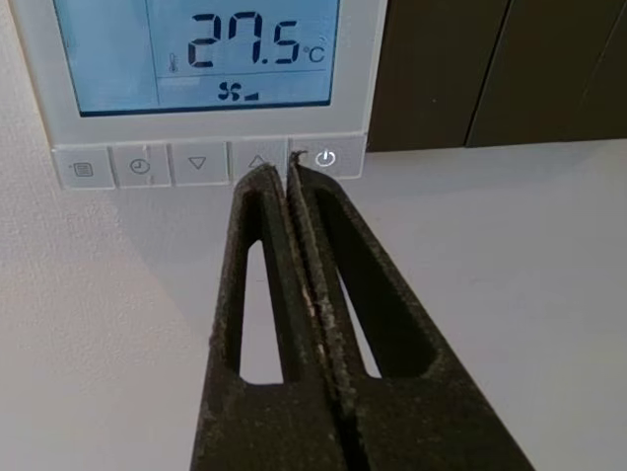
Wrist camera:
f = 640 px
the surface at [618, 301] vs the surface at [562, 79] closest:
The surface at [562, 79].
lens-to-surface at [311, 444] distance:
7.7 centimetres.
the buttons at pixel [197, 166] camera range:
17.1 centimetres.
